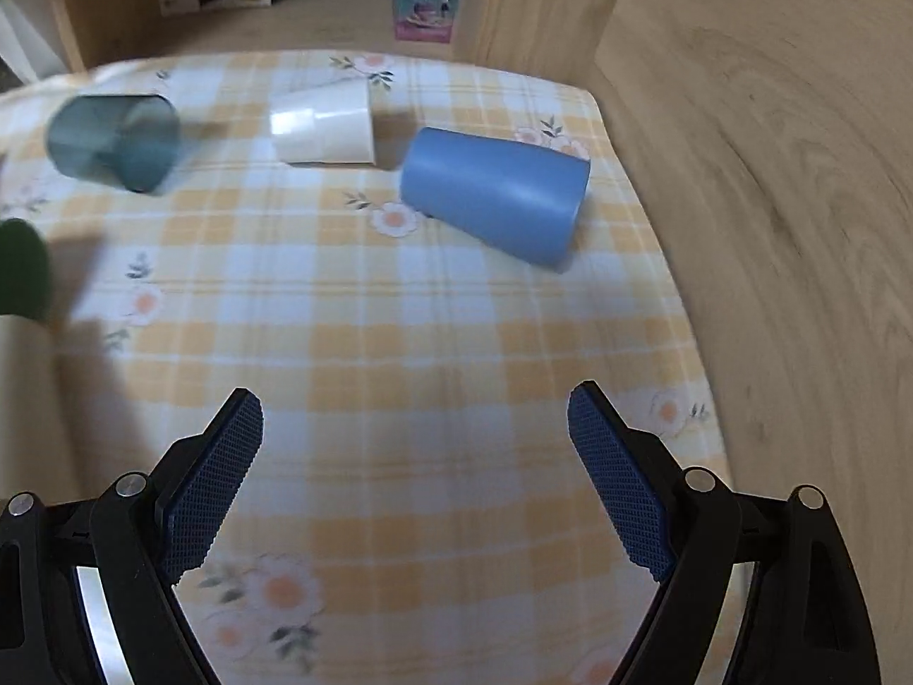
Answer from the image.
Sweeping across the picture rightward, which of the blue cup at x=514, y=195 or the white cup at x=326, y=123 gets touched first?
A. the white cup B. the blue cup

A

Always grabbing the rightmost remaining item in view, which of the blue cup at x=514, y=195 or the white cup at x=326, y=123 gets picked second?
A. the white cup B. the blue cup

A

